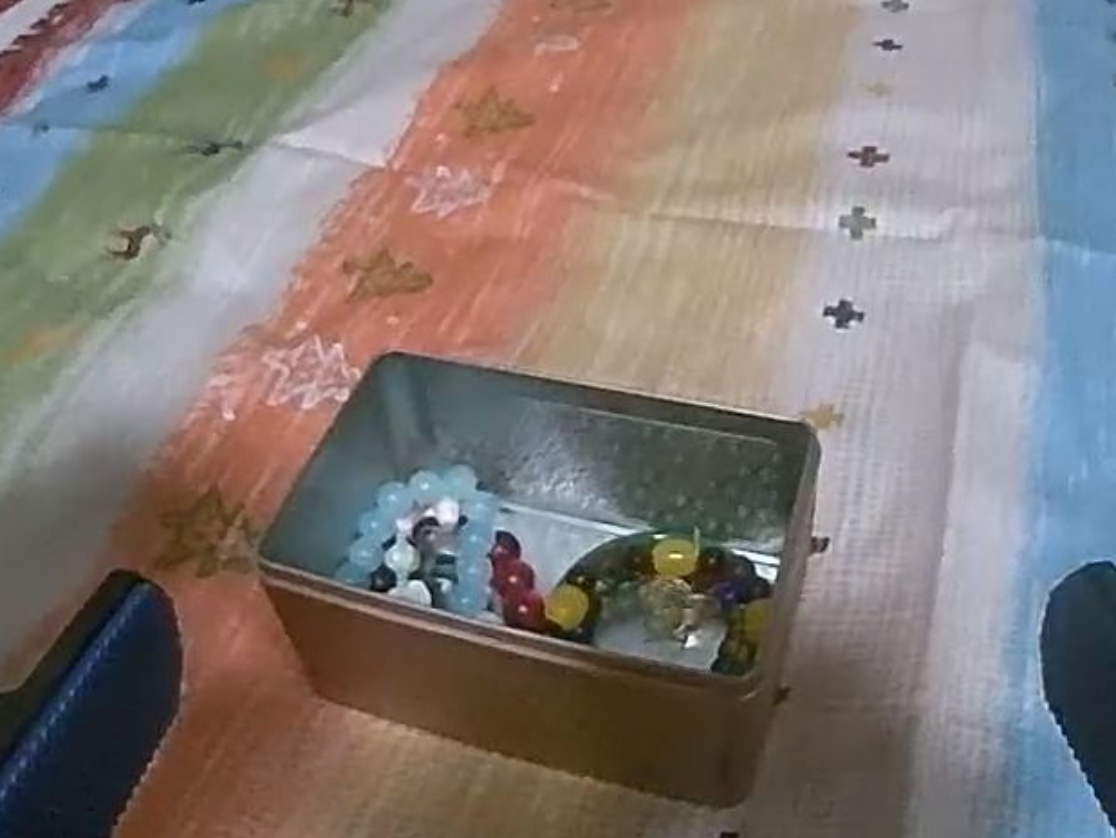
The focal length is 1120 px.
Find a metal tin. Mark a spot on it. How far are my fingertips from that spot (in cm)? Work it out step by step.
Where the fingertips would meet: pixel (637, 596), depth ≈ 12.9 cm
Metal tin: pixel (576, 463), depth ≈ 34.8 cm
Forward = object depth - fingertip depth = 34.8 - 12.9 = 21.9 cm
Right of the fingertips ≈ -1.7 cm
Down from the fingertips ≈ 1.8 cm
Total distance = sqrt(forward^2 + right^2 + down^2) = sqrt(21.9^2 + (-1.7)^2 + 1.8^2) = 22.0 cm
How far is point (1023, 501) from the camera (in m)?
0.361
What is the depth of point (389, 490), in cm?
35.4
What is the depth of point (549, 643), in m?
0.261
